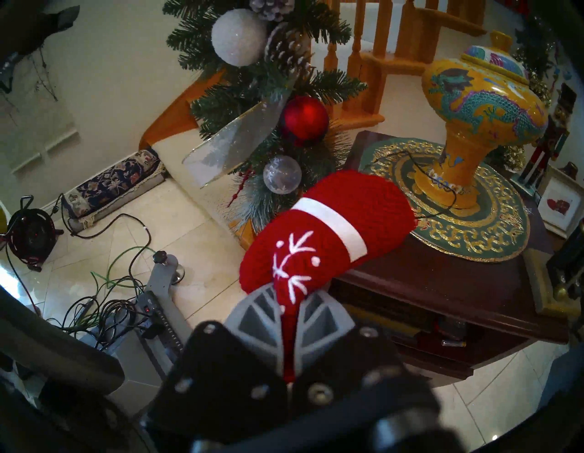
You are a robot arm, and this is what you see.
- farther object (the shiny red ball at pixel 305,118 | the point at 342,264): shiny red ball at pixel 305,118
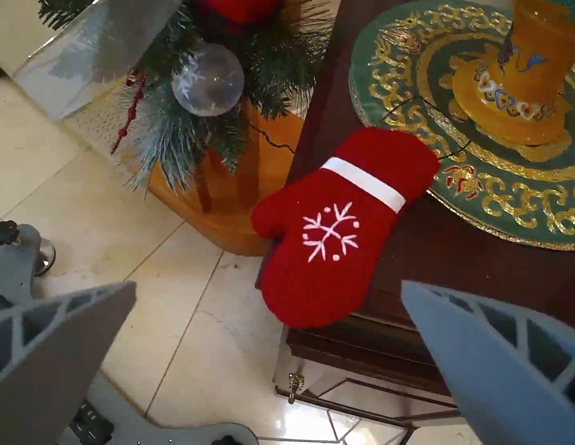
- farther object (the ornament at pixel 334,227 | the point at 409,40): point at 409,40
